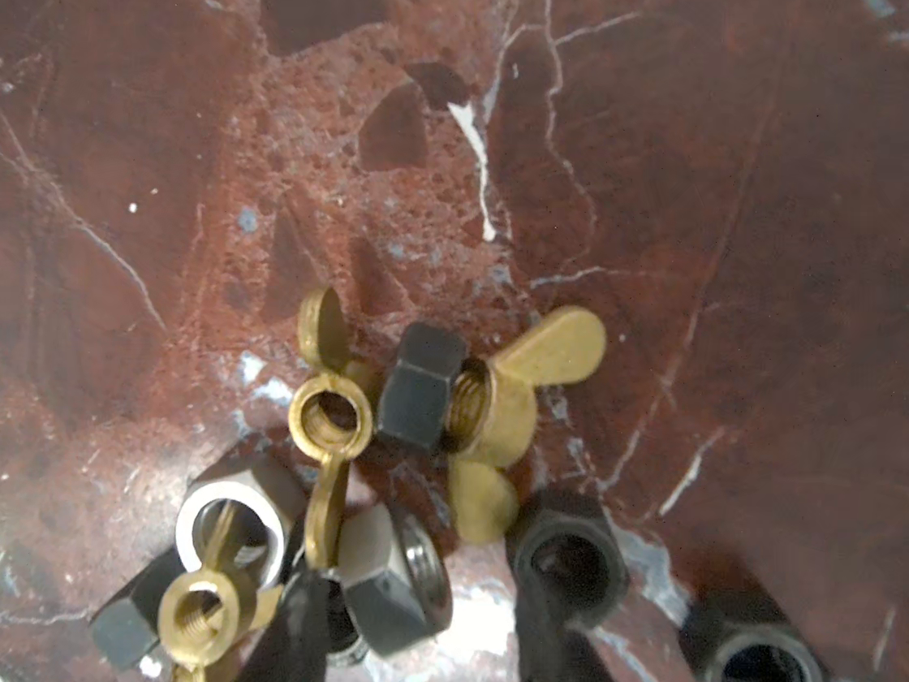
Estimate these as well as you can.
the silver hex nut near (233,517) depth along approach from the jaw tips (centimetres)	1.7
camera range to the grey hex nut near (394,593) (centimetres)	9.7
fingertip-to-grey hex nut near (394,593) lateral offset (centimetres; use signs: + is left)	0.5
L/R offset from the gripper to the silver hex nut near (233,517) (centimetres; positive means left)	3.9
